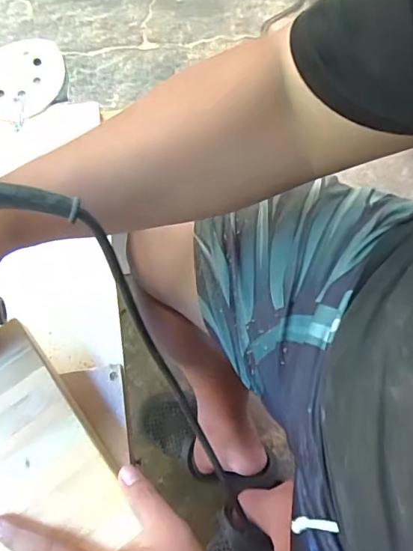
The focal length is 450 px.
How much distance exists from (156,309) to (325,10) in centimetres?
42.2

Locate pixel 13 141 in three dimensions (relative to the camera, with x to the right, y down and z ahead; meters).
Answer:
(-0.232, -0.161, 0.528)

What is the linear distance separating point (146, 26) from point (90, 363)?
114.1cm

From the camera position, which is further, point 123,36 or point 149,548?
point 123,36

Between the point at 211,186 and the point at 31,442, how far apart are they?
0.792 ft

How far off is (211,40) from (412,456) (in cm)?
128.3

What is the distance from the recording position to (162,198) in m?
0.32

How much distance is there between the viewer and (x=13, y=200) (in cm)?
21.9

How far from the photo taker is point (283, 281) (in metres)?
0.42

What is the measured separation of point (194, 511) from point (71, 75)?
109.4 cm

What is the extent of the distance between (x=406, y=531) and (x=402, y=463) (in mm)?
30

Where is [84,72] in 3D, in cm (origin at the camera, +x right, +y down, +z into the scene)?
(-33.2, -55.0, 119.9)

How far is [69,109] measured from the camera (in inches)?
20.92

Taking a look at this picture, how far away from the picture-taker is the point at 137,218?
33.1 centimetres

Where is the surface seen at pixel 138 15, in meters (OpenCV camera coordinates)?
(-0.195, -0.746, 1.277)

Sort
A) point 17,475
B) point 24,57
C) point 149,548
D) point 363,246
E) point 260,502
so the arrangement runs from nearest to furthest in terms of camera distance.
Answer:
point 149,548
point 17,475
point 363,246
point 24,57
point 260,502

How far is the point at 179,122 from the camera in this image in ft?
0.95

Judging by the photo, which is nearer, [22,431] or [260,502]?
[22,431]

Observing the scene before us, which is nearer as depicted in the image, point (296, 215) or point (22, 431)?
point (22, 431)

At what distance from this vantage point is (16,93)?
525 mm

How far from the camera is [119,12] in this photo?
129.1 cm

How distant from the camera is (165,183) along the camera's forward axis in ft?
1.03

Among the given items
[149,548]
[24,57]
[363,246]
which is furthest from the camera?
[24,57]
